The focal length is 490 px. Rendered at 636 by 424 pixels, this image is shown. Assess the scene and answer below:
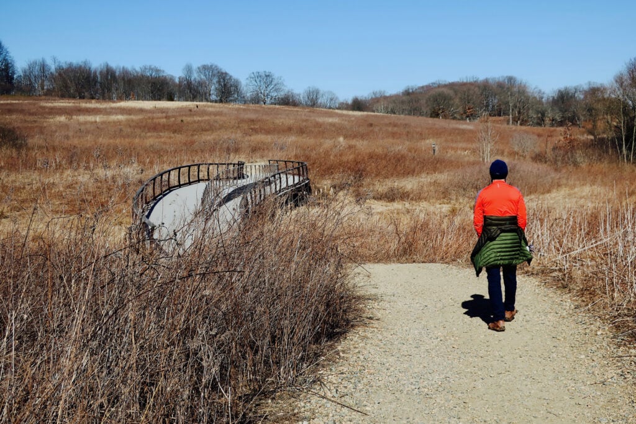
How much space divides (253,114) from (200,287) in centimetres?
6085

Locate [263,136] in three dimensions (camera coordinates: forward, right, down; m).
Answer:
(42.59, -4.78, -6.59)

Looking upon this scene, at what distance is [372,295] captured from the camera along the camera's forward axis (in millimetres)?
7035

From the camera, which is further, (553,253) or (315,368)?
(553,253)

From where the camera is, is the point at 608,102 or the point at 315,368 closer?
the point at 315,368

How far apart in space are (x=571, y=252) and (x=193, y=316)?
19.7 ft

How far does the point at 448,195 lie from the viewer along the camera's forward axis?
2480 centimetres

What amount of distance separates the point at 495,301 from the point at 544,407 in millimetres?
1619

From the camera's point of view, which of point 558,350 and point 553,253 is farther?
point 553,253

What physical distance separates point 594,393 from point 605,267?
2798 mm

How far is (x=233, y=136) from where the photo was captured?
135ft

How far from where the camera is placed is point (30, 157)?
22.5 meters

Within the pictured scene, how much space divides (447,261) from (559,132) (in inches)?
2158

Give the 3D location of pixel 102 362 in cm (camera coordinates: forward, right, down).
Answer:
(315, -138, 97)

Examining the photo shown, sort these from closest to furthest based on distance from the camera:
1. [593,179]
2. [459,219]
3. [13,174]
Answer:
[459,219], [13,174], [593,179]

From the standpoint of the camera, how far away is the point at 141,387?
320 cm

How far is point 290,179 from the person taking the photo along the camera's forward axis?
22.6 m

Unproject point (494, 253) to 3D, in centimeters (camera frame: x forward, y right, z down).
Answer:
(542, 196, 46)

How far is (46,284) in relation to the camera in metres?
4.01

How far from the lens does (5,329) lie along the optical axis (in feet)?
12.4

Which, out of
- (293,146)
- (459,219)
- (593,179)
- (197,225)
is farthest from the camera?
(293,146)

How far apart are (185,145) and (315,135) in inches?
515

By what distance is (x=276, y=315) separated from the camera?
4.70m
